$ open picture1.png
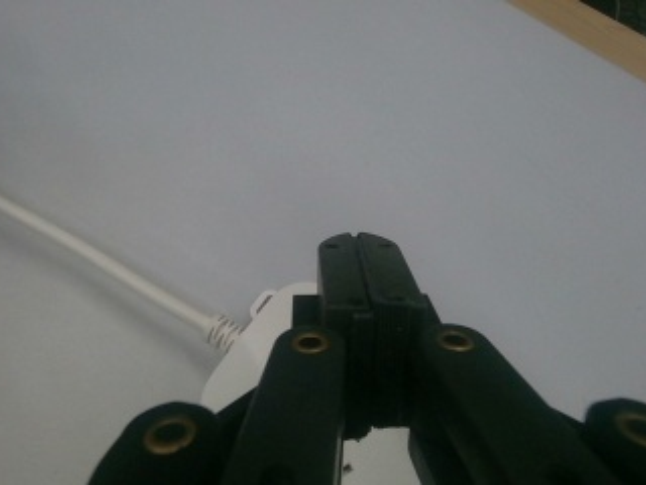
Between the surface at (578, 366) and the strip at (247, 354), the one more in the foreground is the strip at (247, 354).
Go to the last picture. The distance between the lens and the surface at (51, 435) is 15.9 cm.
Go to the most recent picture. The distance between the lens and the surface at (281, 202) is 22.9 cm.
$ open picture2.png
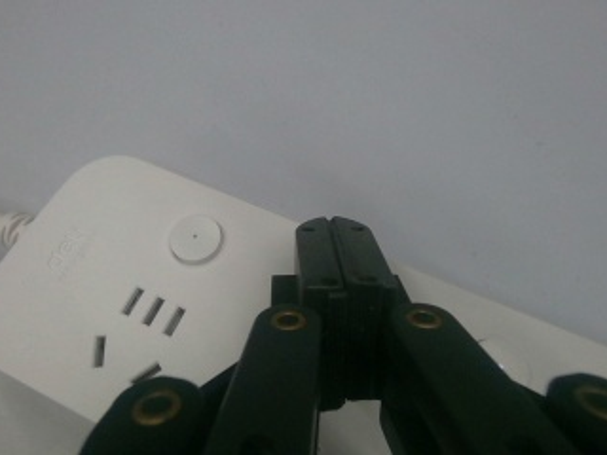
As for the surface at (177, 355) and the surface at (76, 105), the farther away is the surface at (76, 105).
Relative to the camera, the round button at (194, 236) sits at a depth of 11.1 cm.
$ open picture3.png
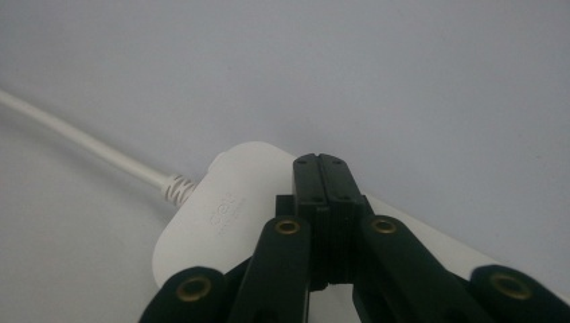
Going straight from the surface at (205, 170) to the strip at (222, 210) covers 4.7 cm.
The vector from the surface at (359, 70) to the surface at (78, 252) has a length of 18.0 cm.
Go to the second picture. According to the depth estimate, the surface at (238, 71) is 18.2 cm from the camera.
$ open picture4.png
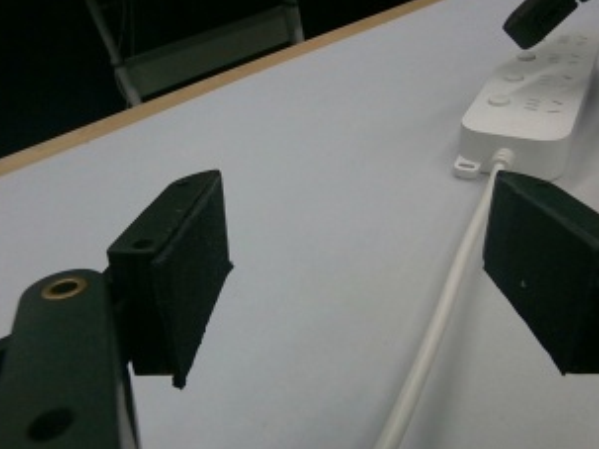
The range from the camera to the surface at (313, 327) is 21.5 cm.
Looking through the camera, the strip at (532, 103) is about 28.3 cm away.
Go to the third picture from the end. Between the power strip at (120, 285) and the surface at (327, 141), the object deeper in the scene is the surface at (327, 141).
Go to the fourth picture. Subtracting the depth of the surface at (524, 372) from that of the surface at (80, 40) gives 135.6 cm.
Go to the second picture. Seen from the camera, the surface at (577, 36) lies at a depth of 19.6 cm.
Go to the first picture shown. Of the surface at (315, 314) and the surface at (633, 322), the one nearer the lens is the surface at (315, 314).
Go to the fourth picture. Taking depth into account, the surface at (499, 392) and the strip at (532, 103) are 20.5 cm apart.
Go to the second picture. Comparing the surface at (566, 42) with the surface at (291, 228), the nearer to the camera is the surface at (291, 228).
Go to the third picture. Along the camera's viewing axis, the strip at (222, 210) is 10.7 cm out.
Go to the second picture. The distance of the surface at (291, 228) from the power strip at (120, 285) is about 4.8 cm.
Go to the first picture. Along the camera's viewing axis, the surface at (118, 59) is 28.7 cm out.
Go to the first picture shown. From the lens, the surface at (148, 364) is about 17.6 cm away.
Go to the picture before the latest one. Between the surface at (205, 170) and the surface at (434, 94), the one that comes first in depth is the surface at (205, 170).
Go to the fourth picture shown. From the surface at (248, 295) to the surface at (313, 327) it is 4.5 cm.
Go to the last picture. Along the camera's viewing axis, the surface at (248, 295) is 24.1 cm out.
